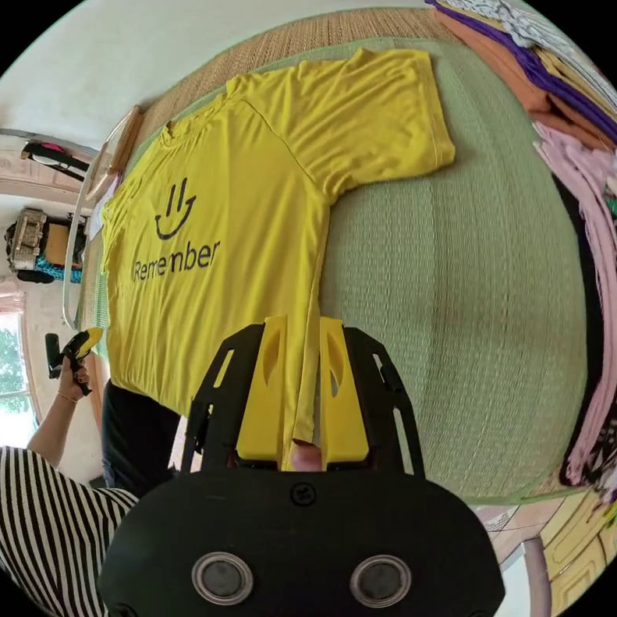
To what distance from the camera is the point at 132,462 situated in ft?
1.249

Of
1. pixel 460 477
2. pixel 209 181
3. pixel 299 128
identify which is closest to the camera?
pixel 460 477

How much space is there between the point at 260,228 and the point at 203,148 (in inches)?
12.31

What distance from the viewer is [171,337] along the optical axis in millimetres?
386

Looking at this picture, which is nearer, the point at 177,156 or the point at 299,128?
the point at 299,128

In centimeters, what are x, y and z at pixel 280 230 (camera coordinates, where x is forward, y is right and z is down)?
(29.7, -3.9, -11.0)

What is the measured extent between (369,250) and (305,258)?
0.080 metres

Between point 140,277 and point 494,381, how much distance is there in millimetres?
727

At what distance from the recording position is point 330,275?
0.271 meters

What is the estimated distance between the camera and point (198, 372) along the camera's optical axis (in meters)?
0.341

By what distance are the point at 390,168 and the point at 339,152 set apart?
8.7 cm

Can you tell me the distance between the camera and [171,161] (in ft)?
1.460

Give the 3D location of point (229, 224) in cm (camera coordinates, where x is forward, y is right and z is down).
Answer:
(34.0, -13.1, -14.3)

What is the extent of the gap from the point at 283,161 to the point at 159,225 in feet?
1.148

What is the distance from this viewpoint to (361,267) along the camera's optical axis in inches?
10.06

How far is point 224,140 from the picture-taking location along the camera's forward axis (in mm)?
364

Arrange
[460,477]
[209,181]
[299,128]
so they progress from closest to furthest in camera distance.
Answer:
1. [460,477]
2. [299,128]
3. [209,181]

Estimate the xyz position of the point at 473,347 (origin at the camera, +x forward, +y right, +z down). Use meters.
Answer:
(0.198, 0.182, 0.039)

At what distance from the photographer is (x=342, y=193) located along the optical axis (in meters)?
0.268

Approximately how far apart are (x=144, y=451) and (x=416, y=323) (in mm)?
726

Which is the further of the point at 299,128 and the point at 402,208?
the point at 299,128

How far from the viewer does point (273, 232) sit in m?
0.302

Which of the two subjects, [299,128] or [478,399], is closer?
[478,399]
